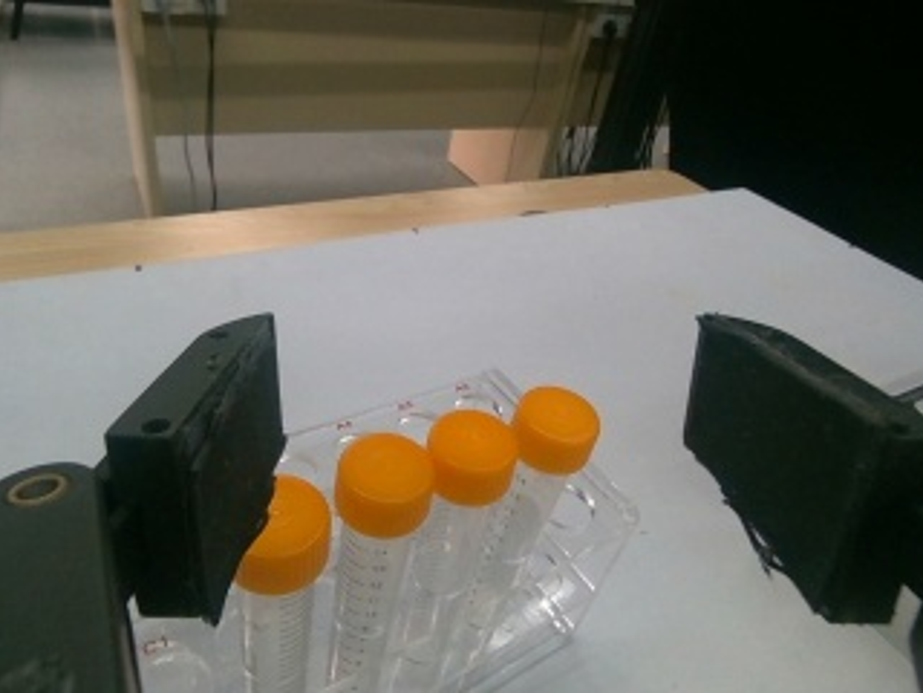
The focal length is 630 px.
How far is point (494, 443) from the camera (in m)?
0.142
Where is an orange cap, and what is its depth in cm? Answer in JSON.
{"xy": [284, 564], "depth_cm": 11.5}
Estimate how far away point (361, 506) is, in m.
0.126
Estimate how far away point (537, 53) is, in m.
1.692
